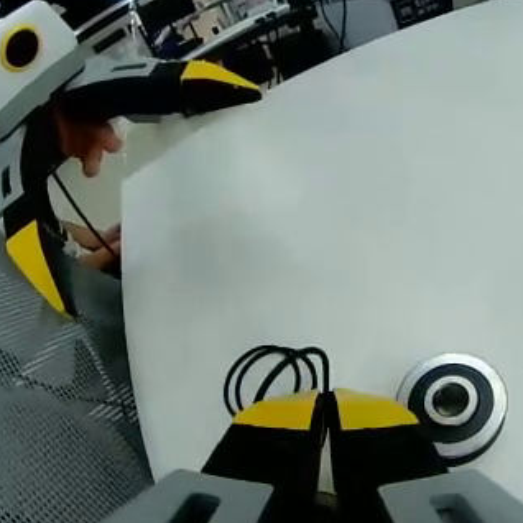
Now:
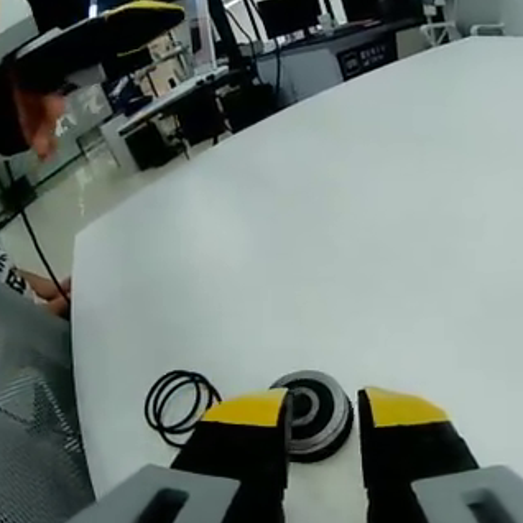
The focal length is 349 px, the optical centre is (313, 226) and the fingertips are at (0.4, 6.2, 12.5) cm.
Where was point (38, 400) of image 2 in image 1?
[81, 360]
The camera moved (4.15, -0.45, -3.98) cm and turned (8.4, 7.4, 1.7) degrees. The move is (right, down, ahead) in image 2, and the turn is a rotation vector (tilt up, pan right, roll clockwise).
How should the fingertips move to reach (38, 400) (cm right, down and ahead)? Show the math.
Match in image 1: (81, 360)
Lens distortion: too large to triangulate
Estimated depth: about 18.0 cm
Right of the camera: about -21.2 cm
Down from the camera: about 13.4 cm
Offset = (right, down, depth) - fingertips = (-21.2, 13.4, 18.0) - (0.4, 6.2, 12.5) = (-21.6, 7.2, 5.5) cm
Would closing now pinch that exact spot? no
